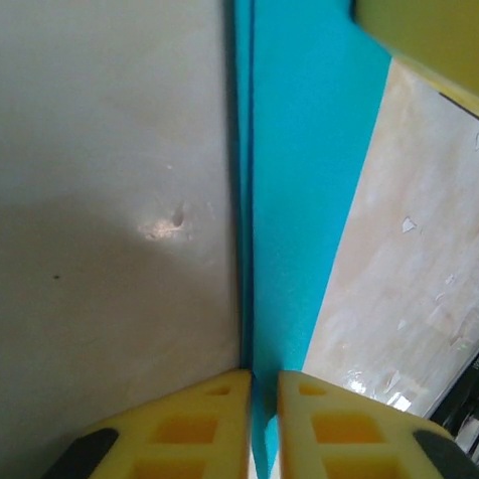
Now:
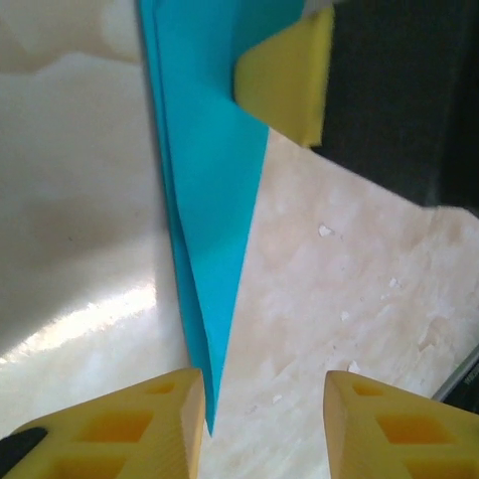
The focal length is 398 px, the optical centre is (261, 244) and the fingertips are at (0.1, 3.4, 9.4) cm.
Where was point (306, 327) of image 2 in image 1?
[364, 346]
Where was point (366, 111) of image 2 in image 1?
out of view
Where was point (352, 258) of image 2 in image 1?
[424, 256]
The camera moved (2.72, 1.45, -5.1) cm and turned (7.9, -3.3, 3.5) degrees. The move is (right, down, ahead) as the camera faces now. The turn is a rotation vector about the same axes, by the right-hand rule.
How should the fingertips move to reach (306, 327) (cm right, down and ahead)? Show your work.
Same point in image 1: (364, 346)
Lens distortion: small
Corrected for the turn = (364, 346) rotated by (-7.9, 3.3, -3.5) degrees = (402, 402)
Disparity in x = 402 − 306 = 96 px
Pixels from centre = 402 − 261 = 141 px
Depth = (focal length × move right − pixels from centre × move ahead) ÷ disparity = (398 × 2.72 − 141 × (-5.1)) ÷ 96 = (1082.56 − (-719.1)) ÷ 96 = 1801.66 ÷ 96 = 18.8 cm
Right of the camera = (x − centre x) × depth ÷ focal length = (306 − 261) × 18.8 ÷ 398 = 2.1 cm
Down from the camera = (y − centre y) × depth ÷ focal length = (327 − 244) × 18.8 ÷ 398 = 3.9 cm
From the fingertips = (right, down, depth) − fingertips = (2.1, 3.9, 18.8) − (0.1, 3.4, 9.4) = (2.0, 0.5, 9.4) cm
Would the fingertips close on that exact spot? no
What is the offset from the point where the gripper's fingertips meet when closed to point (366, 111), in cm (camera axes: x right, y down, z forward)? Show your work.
Same point in image 1: out of view, so can't triangulate
Depth ≈ 9.7 cm
Right of the camera = (x − centre x) × depth ÷ focal length = (366 − 261) × 9.7 ÷ 398 = 2.6 cm
Down from the camera = (y − centre y) × depth ÷ focal length = (111 − 244) × 9.7 ÷ 398 = -3.2 cm
From the fingertips = (right, down, depth) − fingertips = (2.6, -3.2, 9.7) − (0.1, 3.4, 9.4) = (2.5, -6.6, 0.3) cm
Would the fingertips close on that exact spot? no
